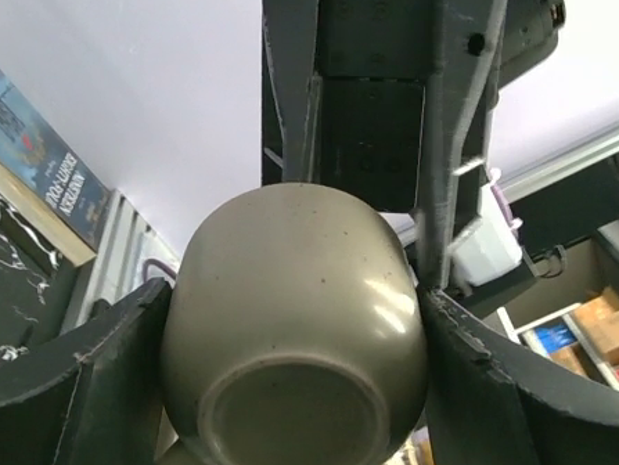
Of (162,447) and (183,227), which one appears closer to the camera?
(162,447)

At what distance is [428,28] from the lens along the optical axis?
182 mm

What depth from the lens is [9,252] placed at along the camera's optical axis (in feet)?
1.63

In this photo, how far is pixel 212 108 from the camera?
698 mm

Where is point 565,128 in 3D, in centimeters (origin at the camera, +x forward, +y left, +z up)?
(79.4, -37.9, 15.5)

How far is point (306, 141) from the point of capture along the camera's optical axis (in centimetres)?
16.7

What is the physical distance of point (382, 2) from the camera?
0.18 m

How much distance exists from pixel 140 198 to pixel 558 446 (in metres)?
0.75

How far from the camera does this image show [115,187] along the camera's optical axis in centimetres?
74.7

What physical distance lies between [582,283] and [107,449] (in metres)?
4.27

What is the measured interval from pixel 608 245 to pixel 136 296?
432.2cm

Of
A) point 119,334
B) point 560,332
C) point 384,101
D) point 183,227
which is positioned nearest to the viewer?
point 119,334

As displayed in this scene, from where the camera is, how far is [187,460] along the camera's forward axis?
0.12 meters

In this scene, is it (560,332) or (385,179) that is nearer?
(385,179)

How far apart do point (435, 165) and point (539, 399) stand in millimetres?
85

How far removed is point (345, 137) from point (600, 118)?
739mm

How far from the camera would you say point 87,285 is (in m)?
0.58

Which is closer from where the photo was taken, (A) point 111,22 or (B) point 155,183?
(A) point 111,22

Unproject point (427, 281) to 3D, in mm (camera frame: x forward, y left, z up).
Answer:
(139, -30, -13)

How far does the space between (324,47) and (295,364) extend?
0.12m

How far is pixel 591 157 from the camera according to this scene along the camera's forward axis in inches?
31.69

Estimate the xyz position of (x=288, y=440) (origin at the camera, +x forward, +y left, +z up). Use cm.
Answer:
(10.9, 0.4, -4.2)

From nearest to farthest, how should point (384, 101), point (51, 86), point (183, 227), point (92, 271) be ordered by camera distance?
point (384, 101) < point (92, 271) < point (51, 86) < point (183, 227)
